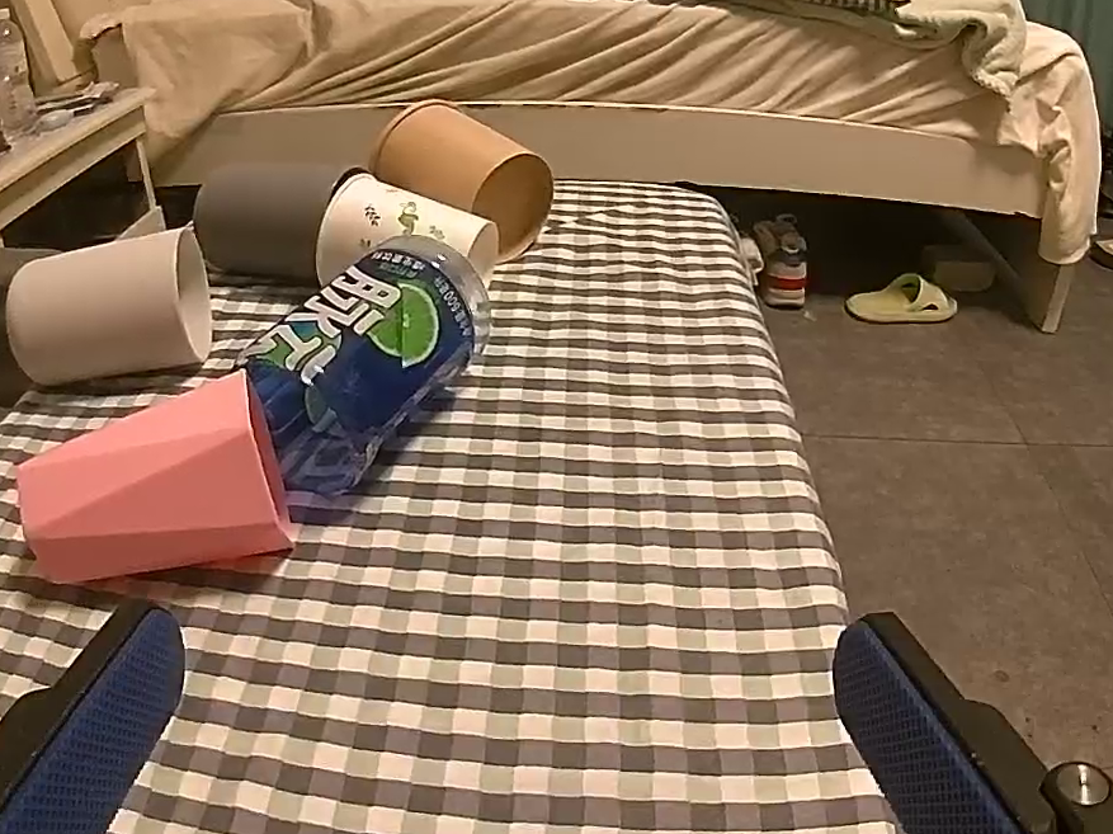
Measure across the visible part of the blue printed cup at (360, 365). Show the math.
True size: about 6.2 cm
Opposite edges: (297, 309), (415, 415)
Apparent size = sqrt((415 - 297)^2 + (415 - 309)^2) = 159 px
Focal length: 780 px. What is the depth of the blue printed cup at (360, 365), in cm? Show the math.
Depth = focal length * true size / apparent size = 780 * 6.2 / 159 = 30.4 cm
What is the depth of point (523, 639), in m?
0.249
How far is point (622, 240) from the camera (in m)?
0.493
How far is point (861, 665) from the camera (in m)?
0.097
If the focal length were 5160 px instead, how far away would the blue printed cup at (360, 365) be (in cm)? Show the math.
Depth = focal length * true size / apparent size = 5160 * 6.2 / 159 = 201.2 cm
